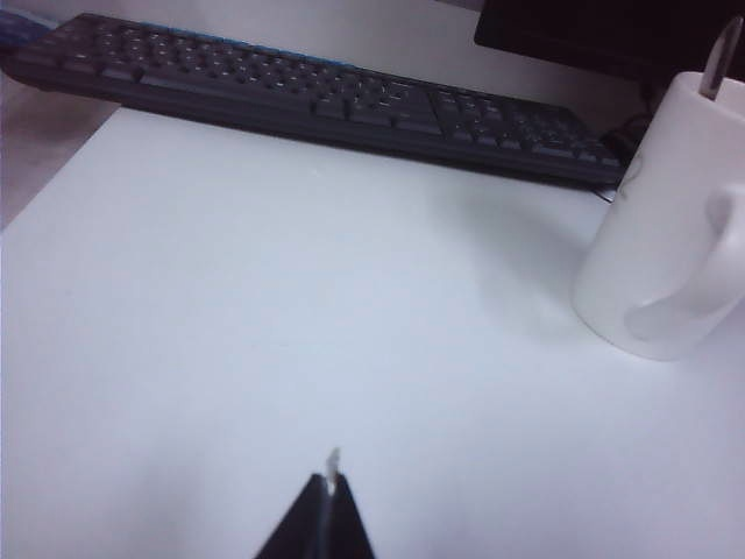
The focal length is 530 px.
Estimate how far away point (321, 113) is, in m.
0.37
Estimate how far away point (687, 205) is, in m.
0.22
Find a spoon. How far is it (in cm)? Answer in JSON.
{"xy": [722, 52], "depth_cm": 21.4}
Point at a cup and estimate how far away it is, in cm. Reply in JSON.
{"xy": [669, 233], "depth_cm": 23.2}
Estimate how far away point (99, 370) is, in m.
0.19
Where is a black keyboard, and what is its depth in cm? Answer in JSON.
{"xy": [316, 87], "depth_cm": 40.3}
